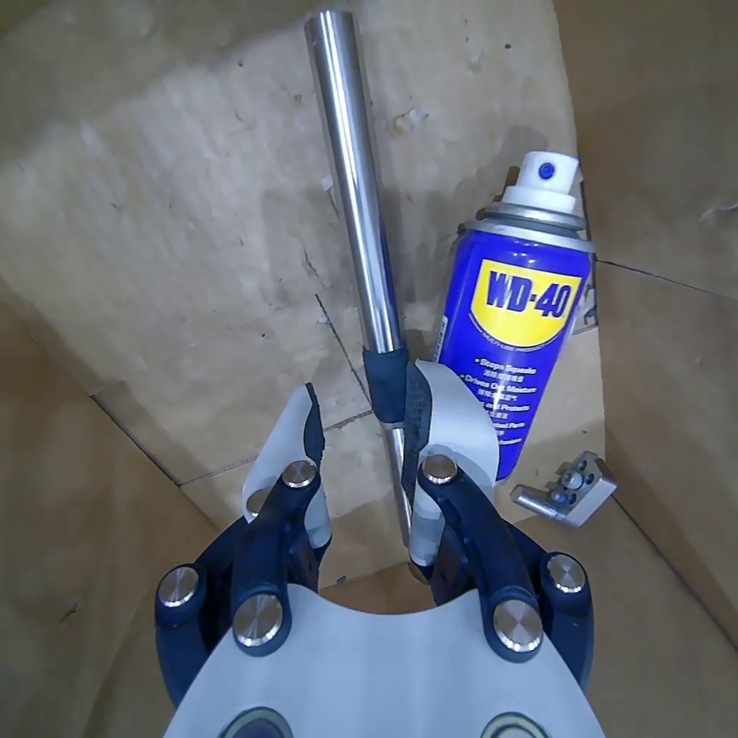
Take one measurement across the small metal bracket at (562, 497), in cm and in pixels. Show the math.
Real size ≈ 4.6 cm
Opposite edges: (534, 512), (611, 474)
Size in pixels = √((611 − 534)² + (512 − 474)²) = 86 px
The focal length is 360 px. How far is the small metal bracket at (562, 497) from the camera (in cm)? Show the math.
Distance = focal length × real size / size in pixels = 360 × 4.6 / 86 = 19.3 cm
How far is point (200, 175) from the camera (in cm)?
12.0
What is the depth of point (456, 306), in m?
0.119
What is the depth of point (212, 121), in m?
0.113
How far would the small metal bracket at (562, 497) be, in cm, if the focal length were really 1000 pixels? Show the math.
Distance = focal length × real size / size in pixels = 1000 × 4.6 / 86 = 53.5 cm
